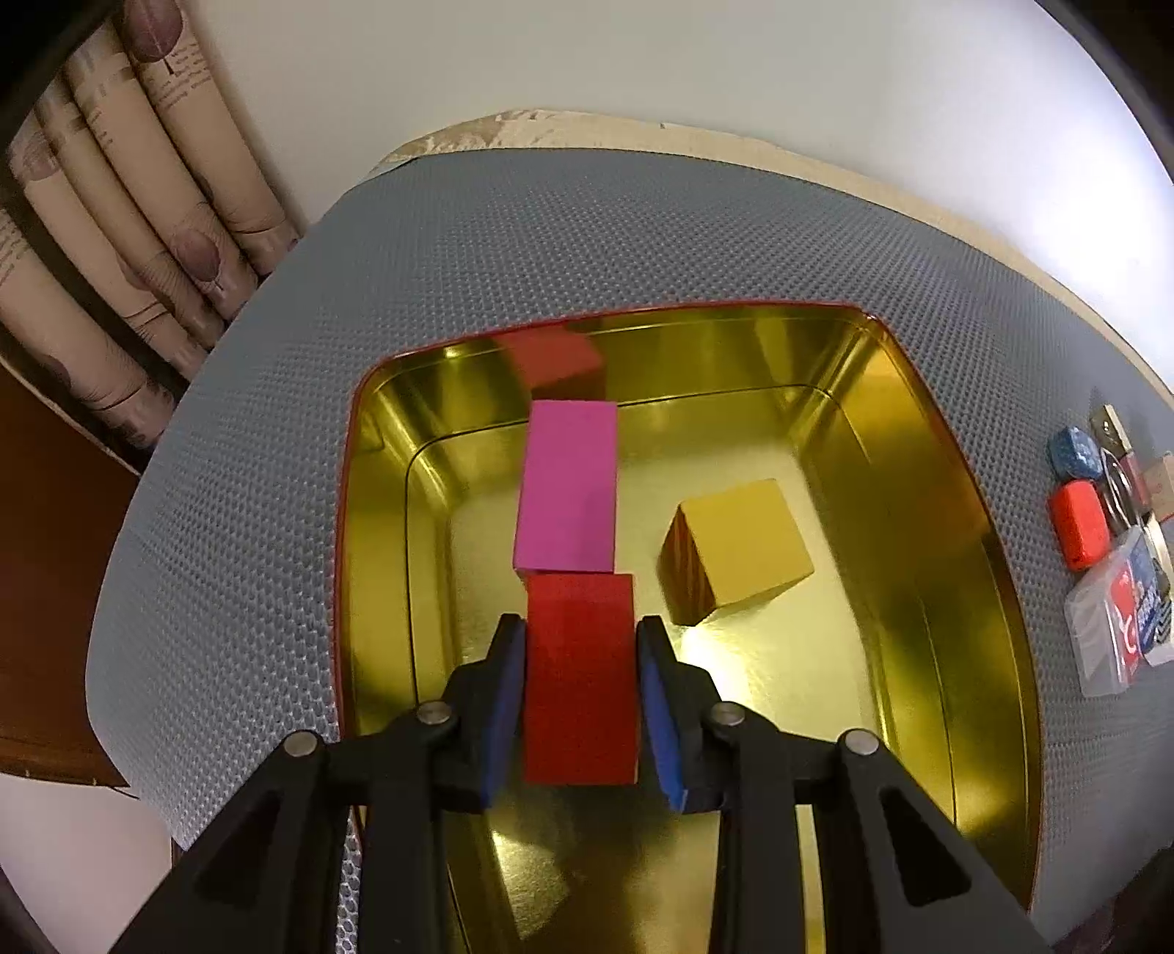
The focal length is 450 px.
Query: From this photo, how wide is the pink block seen at x=569, y=478? Measure in mm.
Result: around 28 millimeters
Query: Tell me the distance between the yellow cube seen at x=731, y=551 and the red block seen at x=580, y=713. Measure in mm.
Result: around 58 millimeters
